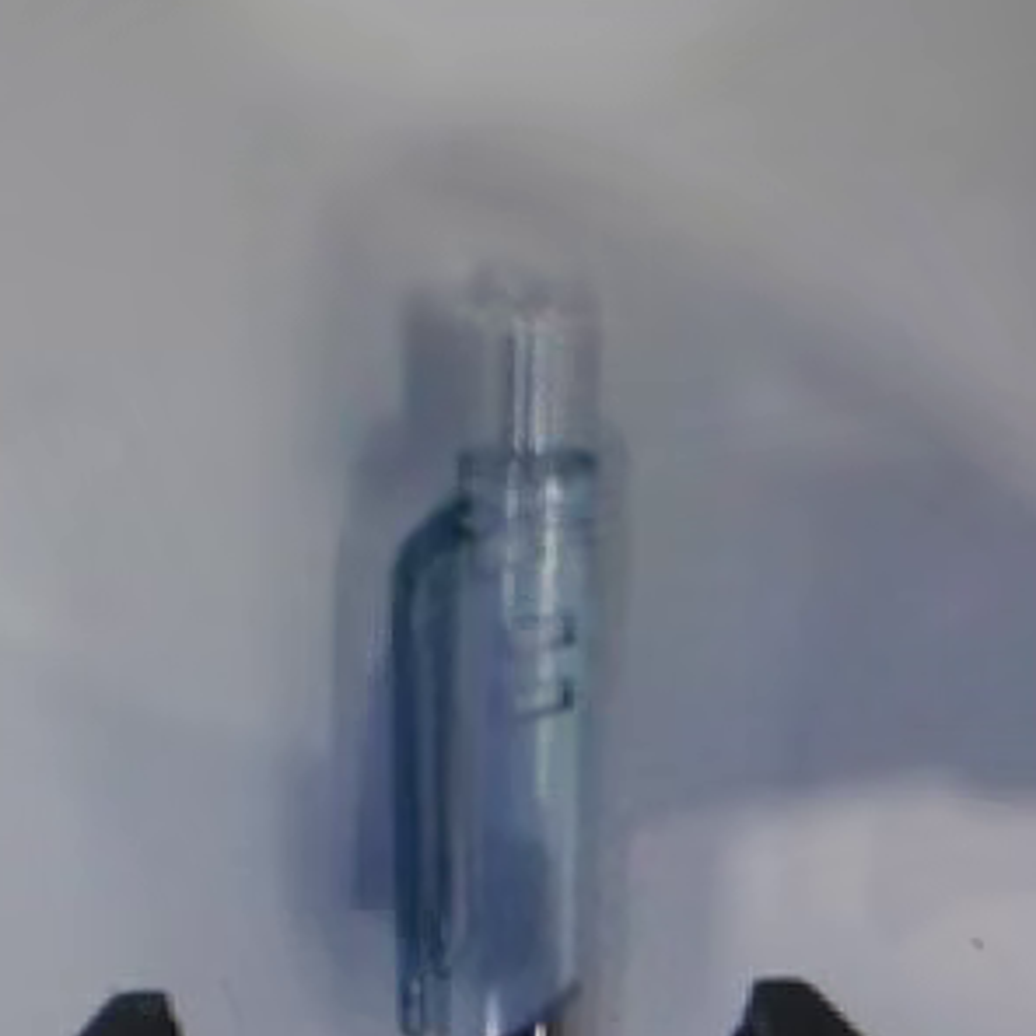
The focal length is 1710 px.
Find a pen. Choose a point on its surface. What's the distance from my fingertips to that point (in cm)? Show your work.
Where the fingertips would meet: pixel (441, 1035), depth ≈ 12.1 cm
Pen: pixel (495, 593), depth ≈ 13.0 cm
Ahead = object depth - fingertip depth = 13.0 - 12.1 = 0.9 cm
Right of the fingertips ≈ 0.4 cm
Down from the fingertips ≈ -3.2 cm
Straight-line distance = sqrt(ahead^2 + right^2 + down^2) = sqrt(0.9^2 + 0.4^2 + (-3.2)^2) = 3.3 cm
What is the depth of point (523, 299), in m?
0.13
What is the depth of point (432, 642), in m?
0.13
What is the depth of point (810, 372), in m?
0.13
